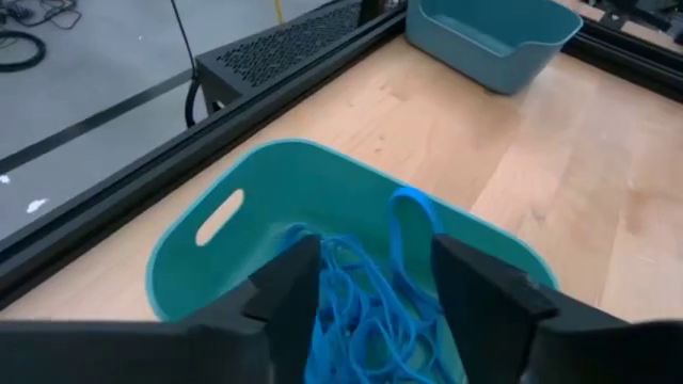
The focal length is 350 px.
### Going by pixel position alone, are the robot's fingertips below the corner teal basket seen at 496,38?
yes

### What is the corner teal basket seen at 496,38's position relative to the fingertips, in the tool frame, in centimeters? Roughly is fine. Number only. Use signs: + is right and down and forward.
(16, -9, 32)

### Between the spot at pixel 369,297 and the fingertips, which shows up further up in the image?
the fingertips

